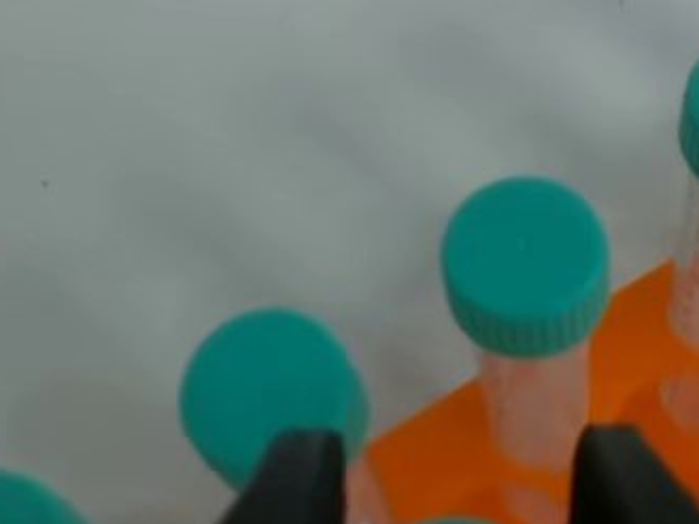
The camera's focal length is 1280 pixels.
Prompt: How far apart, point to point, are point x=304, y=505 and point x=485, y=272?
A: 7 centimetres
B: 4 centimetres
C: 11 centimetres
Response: A

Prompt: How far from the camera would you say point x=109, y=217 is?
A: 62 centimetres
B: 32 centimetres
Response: B

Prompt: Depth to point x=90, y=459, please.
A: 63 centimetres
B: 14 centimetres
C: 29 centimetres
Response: C

